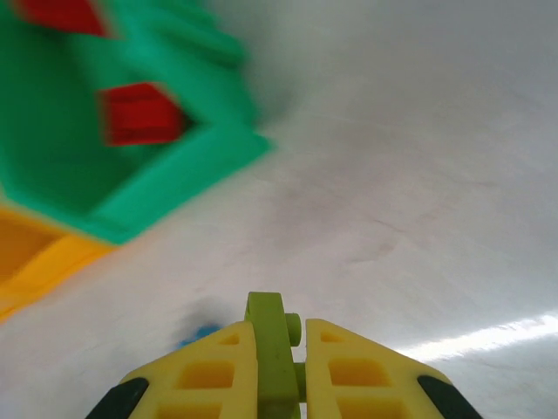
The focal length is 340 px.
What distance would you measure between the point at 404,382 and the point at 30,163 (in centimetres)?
19.6

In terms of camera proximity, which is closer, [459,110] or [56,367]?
[459,110]

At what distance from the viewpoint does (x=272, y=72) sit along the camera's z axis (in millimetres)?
174

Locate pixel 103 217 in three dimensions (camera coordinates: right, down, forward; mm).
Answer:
(-93, 4, 184)

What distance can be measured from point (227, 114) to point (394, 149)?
0.076 metres

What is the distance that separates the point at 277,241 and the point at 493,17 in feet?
0.450

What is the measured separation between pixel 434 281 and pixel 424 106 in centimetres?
7.9

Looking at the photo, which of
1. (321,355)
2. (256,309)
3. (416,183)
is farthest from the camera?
(416,183)

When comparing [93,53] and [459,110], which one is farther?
[93,53]

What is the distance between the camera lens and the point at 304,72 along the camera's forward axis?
0.166 m

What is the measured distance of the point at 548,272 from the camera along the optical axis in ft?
0.451

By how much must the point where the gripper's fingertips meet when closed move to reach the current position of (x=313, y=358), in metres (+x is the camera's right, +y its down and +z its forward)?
(0.006, -0.005, -0.024)

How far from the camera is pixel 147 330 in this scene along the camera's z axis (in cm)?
26.0

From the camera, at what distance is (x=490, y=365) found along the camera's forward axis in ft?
0.507

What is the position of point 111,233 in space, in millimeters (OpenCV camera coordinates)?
(-93, 13, 193)

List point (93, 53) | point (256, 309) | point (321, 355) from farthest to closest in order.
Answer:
point (93, 53) > point (256, 309) > point (321, 355)

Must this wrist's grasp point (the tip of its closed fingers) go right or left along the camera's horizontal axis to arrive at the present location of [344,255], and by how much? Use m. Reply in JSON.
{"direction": "right", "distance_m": 0.034}

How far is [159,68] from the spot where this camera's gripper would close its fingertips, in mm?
95

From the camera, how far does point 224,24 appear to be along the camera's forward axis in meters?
0.180

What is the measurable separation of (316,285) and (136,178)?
0.356 feet

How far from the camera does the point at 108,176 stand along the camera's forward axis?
0.686 ft

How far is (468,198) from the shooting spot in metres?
0.145

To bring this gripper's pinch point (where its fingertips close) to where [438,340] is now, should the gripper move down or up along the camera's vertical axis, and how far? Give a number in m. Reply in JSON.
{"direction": "down", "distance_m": 0.027}

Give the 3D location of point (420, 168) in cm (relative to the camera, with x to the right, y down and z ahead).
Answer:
(6.5, -1.9, 15.1)

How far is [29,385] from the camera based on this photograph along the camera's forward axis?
0.372m

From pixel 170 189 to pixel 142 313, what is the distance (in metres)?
0.136
